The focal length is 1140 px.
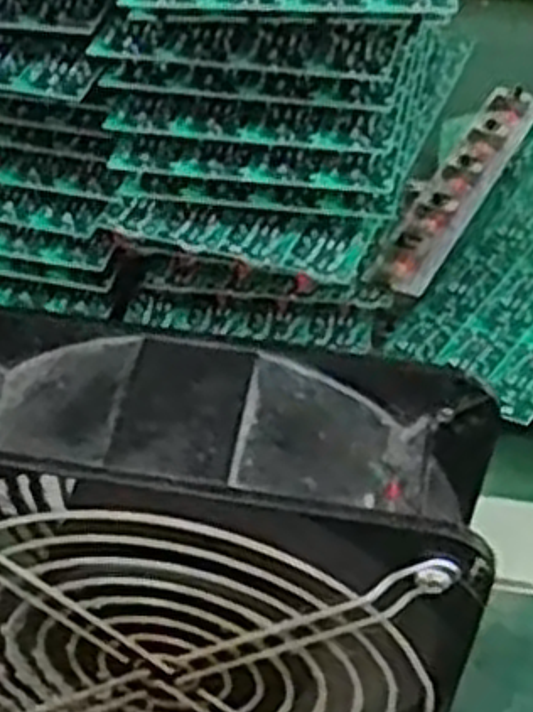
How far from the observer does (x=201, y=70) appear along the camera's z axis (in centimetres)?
41.8

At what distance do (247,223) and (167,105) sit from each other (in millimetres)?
54

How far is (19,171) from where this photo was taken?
475 millimetres

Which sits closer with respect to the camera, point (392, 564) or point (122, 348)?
point (392, 564)

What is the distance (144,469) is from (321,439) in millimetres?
46

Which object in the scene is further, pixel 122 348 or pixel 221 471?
pixel 122 348

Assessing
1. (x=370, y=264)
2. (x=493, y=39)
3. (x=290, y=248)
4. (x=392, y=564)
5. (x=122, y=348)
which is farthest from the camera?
(x=493, y=39)

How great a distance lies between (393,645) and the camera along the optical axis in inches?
10.58

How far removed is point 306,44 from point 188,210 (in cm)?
8.1

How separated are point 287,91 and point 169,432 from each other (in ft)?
0.63

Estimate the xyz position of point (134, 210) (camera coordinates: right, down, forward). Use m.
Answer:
(-0.053, -0.058, 0.459)

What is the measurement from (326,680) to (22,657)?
0.278 feet

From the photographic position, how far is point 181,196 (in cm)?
44.2

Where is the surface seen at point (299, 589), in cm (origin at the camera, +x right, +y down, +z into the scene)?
(0.8, 5.4, 26.2)

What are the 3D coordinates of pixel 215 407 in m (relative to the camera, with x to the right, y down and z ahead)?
(-0.012, 0.012, 0.267)

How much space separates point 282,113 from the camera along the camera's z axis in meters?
0.42

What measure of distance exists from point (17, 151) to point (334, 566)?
10.97 inches

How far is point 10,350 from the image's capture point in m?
0.29

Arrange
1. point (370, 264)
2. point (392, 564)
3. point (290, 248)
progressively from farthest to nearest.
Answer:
point (370, 264) > point (290, 248) > point (392, 564)

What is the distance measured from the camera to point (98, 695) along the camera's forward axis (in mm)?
310

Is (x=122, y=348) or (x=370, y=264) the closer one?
(x=122, y=348)

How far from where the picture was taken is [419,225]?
0.51 m

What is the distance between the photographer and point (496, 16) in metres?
0.76
